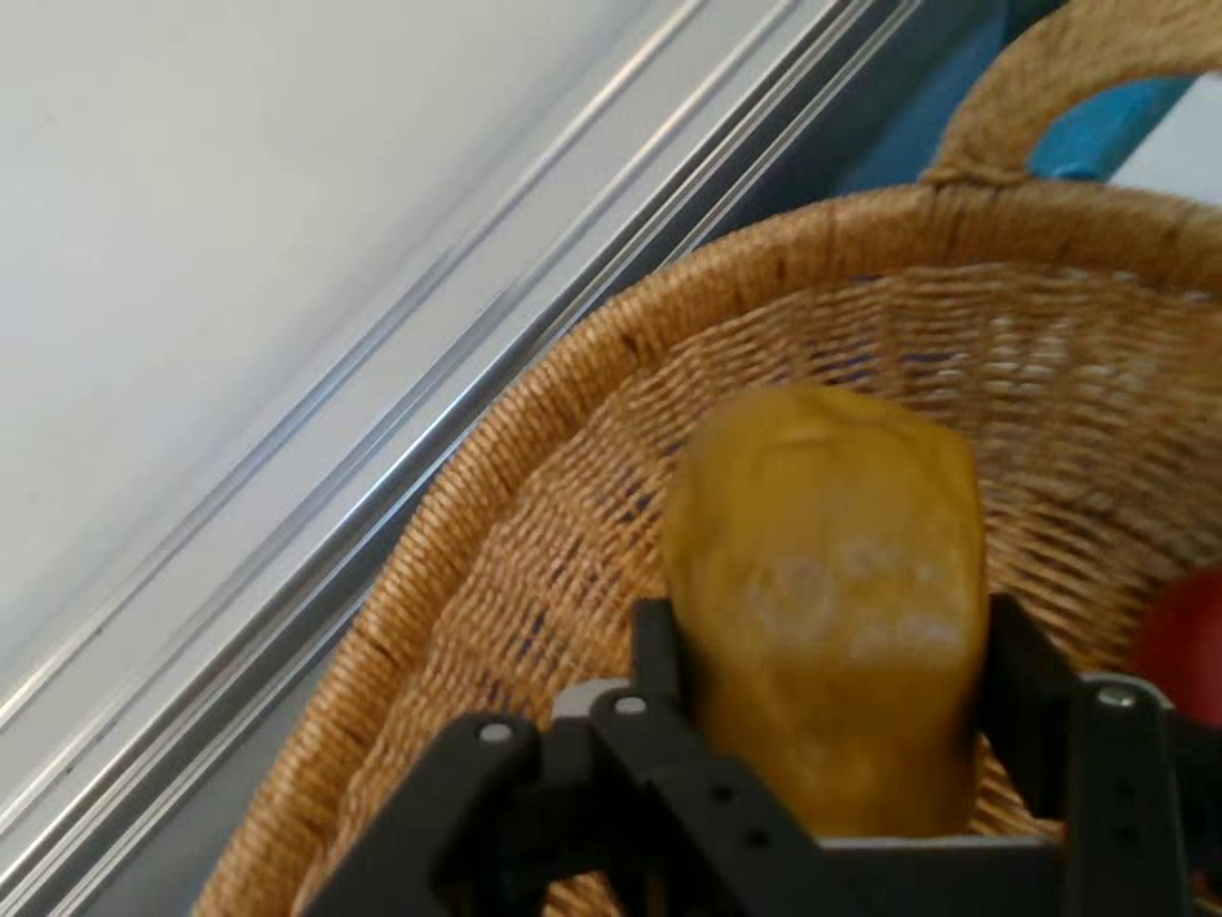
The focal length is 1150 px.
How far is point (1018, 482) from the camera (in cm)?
31.0
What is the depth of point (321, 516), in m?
0.394
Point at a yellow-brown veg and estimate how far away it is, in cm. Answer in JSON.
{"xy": [827, 583], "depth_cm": 15.7}
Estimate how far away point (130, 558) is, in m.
0.410
